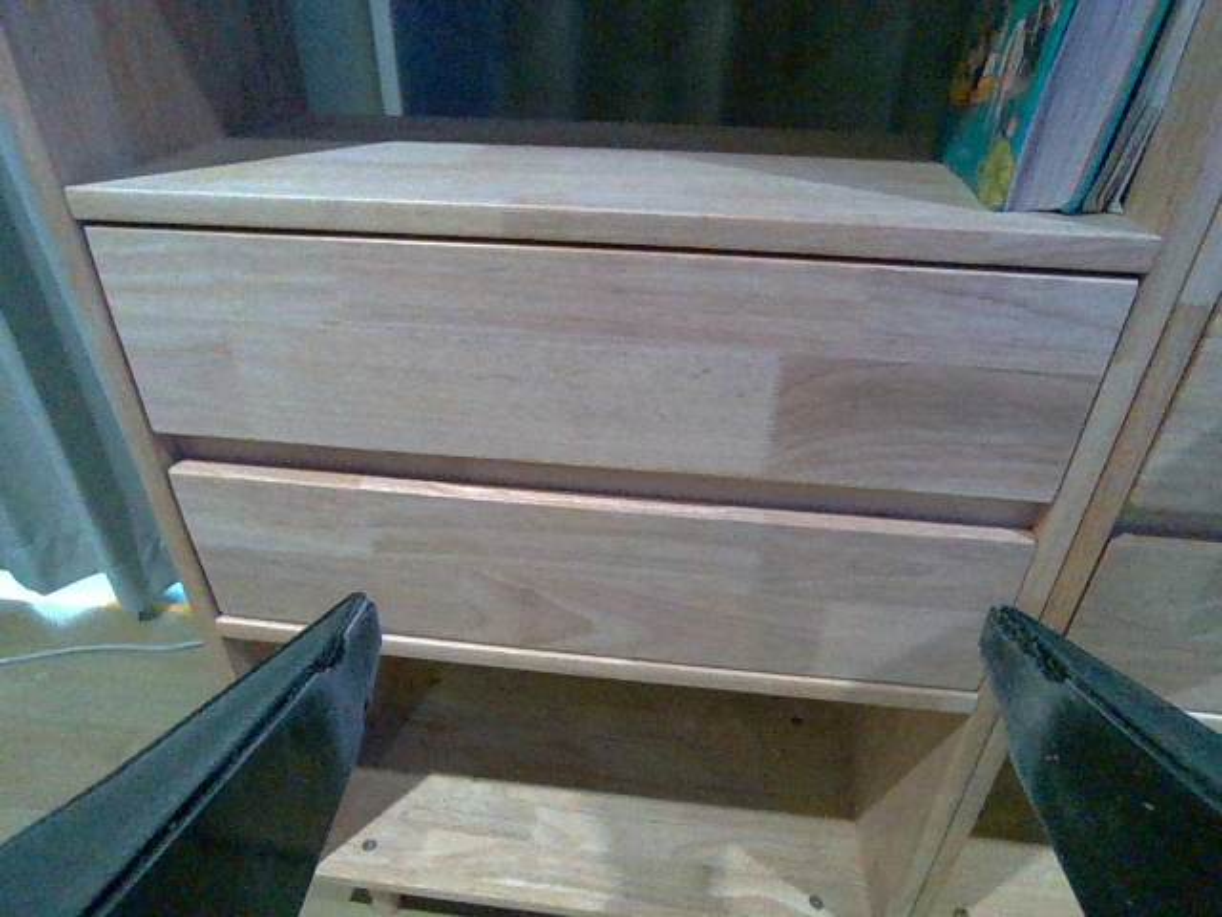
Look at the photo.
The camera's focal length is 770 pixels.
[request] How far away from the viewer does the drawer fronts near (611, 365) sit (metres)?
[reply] 0.417 metres
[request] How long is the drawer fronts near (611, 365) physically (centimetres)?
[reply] 54.9 centimetres
